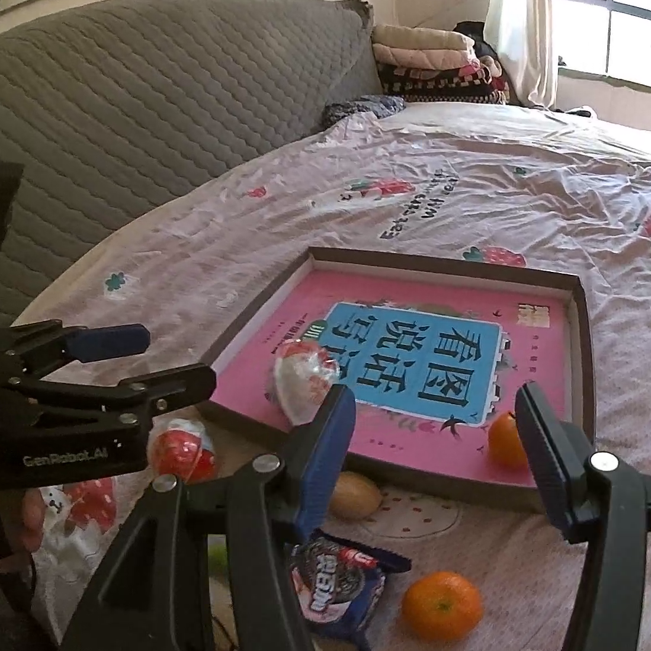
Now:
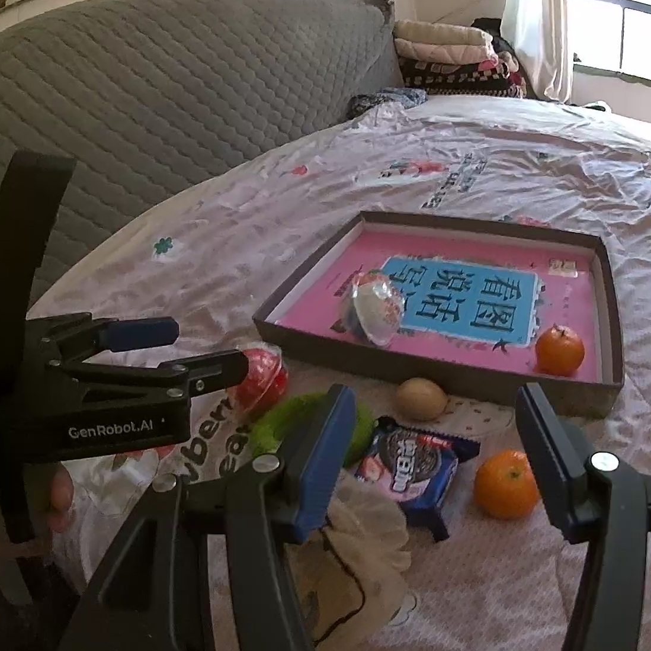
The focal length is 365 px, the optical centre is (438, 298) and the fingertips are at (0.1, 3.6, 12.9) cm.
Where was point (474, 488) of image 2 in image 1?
[402, 611]
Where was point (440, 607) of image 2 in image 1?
out of view
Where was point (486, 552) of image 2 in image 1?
out of view
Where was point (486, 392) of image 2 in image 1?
[430, 486]
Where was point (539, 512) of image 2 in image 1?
[477, 634]
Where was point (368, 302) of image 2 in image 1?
[290, 382]
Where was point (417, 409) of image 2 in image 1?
[345, 508]
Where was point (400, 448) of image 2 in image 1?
[320, 563]
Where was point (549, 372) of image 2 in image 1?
[502, 465]
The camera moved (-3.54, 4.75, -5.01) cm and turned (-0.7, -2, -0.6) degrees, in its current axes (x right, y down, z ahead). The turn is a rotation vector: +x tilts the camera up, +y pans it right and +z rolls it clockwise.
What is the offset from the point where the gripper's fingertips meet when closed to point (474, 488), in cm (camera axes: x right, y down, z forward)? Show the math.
Same point in image 1: (402, 611)
Lens distortion: too large to triangulate
Estimated depth: about 18.5 cm
Right of the camera: about 2.1 cm
Down from the camera: about 10.8 cm
Offset = (right, down, depth) - fingertips = (2.1, 10.8, 18.5) - (0.1, 3.6, 12.9) = (2.0, 7.2, 5.6) cm
Between the fingers? no
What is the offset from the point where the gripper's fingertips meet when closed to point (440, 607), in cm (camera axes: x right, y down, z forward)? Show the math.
Same point in image 1: out of view, so can't triangulate
Estimated depth: about 13.9 cm
Right of the camera: about 0.1 cm
Down from the camera: about 16.1 cm
Offset = (right, down, depth) - fingertips = (0.1, 16.1, 13.9) - (0.1, 3.6, 12.9) = (0.0, 12.5, 1.0) cm
Between the fingers? no
